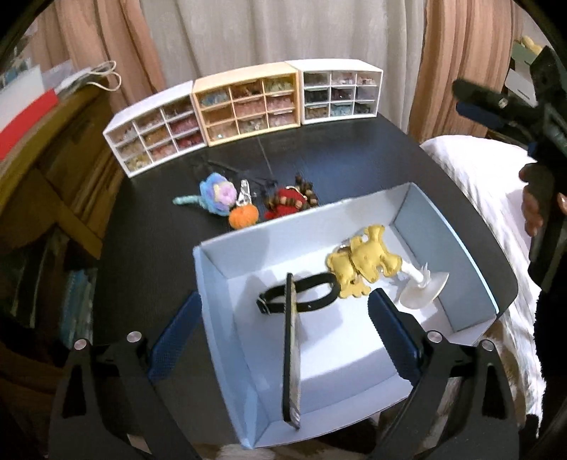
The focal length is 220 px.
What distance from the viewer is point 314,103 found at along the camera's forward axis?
1.187 ft

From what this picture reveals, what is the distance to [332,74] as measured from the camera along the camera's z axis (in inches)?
12.48

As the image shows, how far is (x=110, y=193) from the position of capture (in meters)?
0.448

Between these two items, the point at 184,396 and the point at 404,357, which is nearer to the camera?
the point at 404,357

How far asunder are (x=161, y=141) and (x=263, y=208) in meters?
0.253

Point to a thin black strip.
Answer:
(291, 354)

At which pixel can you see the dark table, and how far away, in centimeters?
[354, 149], 33.7 centimeters

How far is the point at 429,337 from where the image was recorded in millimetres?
62

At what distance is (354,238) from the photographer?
0.216 metres

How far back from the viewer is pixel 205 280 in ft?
0.501

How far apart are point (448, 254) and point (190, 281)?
10.52 inches

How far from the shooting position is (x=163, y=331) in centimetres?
7.0

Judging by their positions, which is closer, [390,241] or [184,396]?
[184,396]

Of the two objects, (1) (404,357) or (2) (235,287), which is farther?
(2) (235,287)

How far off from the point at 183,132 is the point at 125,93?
493 millimetres

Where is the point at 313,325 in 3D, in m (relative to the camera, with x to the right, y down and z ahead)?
(0.029, 0.085, 0.188)

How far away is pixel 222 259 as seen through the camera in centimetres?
18.9

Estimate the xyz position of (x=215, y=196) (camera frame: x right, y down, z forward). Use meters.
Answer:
(-0.077, -0.043, 0.241)

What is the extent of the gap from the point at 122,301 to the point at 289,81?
0.423 metres
